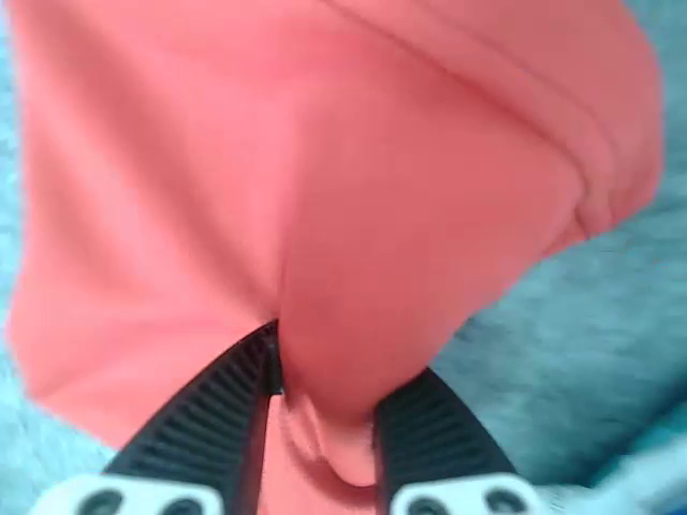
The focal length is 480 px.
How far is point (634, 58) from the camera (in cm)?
10.5
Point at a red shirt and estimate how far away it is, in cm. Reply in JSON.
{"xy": [323, 161], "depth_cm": 11.9}
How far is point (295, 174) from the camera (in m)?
0.121
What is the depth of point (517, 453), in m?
0.185
